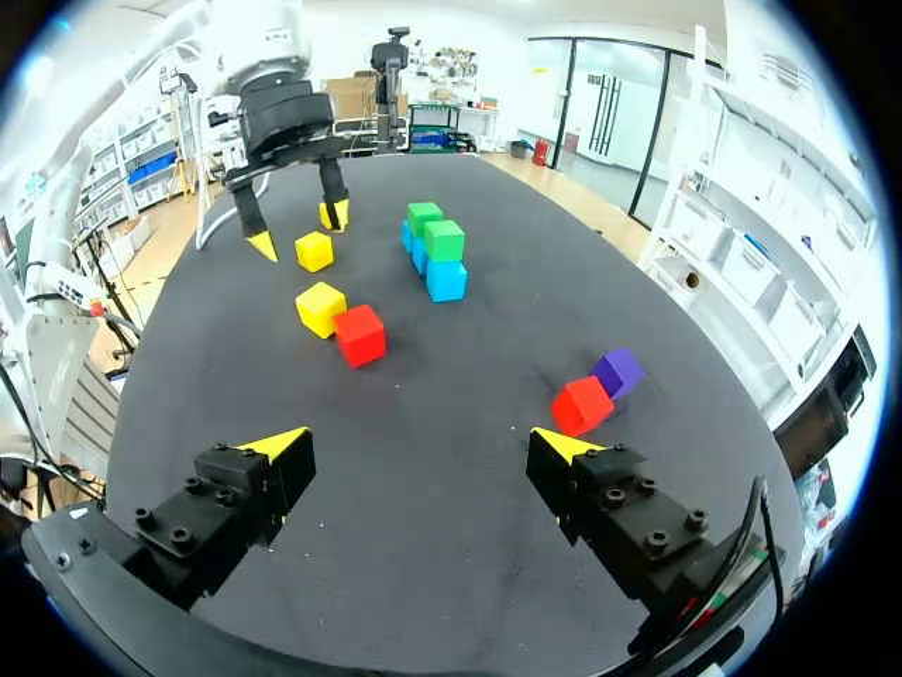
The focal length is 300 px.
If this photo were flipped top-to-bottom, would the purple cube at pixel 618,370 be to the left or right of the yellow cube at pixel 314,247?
right

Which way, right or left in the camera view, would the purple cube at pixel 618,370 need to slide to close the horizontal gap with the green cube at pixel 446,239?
left

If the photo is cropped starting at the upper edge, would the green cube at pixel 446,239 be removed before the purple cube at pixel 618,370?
yes

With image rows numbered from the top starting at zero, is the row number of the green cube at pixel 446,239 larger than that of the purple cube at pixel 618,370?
no

